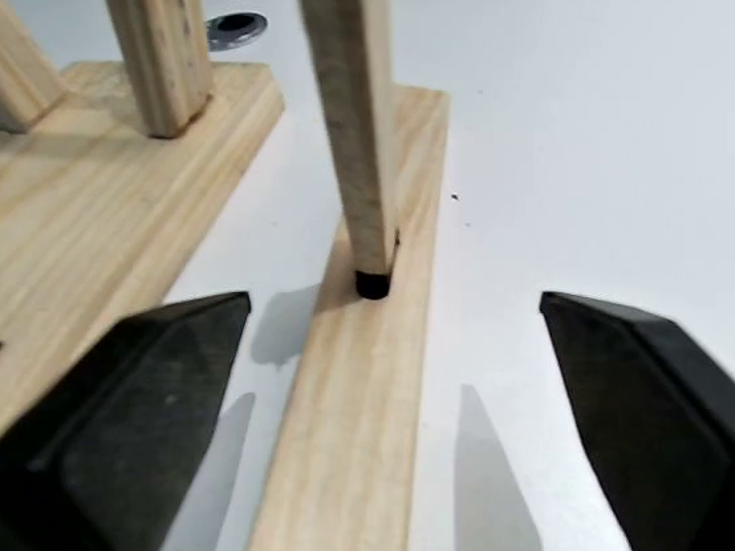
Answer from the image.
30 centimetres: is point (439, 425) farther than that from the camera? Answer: No.
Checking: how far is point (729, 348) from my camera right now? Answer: 12.1 centimetres.
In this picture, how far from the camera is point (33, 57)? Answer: 20.1 centimetres.
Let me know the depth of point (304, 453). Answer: 10.1 centimetres.
